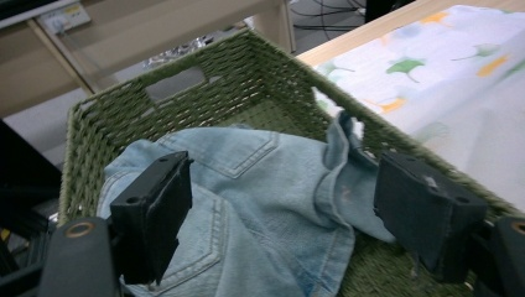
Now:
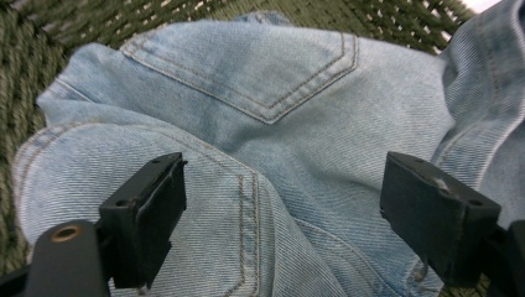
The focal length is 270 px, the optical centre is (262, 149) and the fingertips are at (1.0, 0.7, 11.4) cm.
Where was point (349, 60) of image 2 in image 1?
[273, 142]
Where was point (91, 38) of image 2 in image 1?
[132, 142]
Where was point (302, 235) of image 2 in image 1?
[252, 237]
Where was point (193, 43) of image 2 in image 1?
[195, 137]
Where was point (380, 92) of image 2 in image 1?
[289, 157]
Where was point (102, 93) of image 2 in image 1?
[141, 164]
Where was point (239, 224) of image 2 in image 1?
[212, 224]
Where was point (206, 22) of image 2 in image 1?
[203, 127]
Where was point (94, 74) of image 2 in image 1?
[138, 155]
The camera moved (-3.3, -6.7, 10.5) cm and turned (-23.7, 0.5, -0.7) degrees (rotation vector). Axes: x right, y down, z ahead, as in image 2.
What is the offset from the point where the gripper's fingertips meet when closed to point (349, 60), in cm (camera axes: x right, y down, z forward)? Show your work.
Same point in image 1: (273, 142)
Lens distortion: small
With the camera's turn undone = (273, 142) rotated by (23.7, -0.5, 0.7) degrees = (272, 22)
Shift in x = 272 − 349 = -77 px
Pixels from centre = 272 − 262 = 10 px
Depth = (focal length × move right − pixels from centre × move ahead) / shift = (270 × (-3.3) − 10 × 10.5) / (-77) = (-891 − 105) / (-77) = -996 / (-77) = 12.9 cm
Right of the camera = (x − centre x) × depth / focal length = (349 − 262) × 12.9 / 270 = 4.2 cm
Down from the camera = (y − centre y) × depth / focal length = (60 − 149) × 12.9 / 270 = -4.3 cm
From the fingertips = (right, down, depth) − fingertips = (4.2, -4.3, 12.9) − (1.0, 0.7, 11.4) = (3.2, -5.0, 1.5) cm
Between the fingers? no
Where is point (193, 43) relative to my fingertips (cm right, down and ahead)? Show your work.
Same point in image 1: (195, 137)
Lens distortion: small
With the camera's turn undone = (195, 137) rotated by (23.7, -0.5, 0.7) degrees = (186, 15)
Shift in y = 15 − 43 = -28 px
Pixels from centre = 15 − 149 = -134 px
Depth = (focal length × move down − pixels from centre × move ahead) / shift = (270 × (-6.7) − (-134) × 10.5) / (-28) = (-1809 − (-1407)) / (-28) = -402 / (-28) = 14.4 cm
Right of the camera = (x − centre x) × depth / focal length = (193 − 262) × 14.4 / 270 = -3.7 cm
Down from the camera = (y − centre y) × depth / focal length = (43 − 149) × 14.4 / 270 = -5.7 cm
From the fingertips = (right, down, depth) − fingertips = (-3.7, -5.7, 14.4) − (1.0, 0.7, 11.4) = (-4.7, -6.4, 3.0) cm
Between the fingers? no
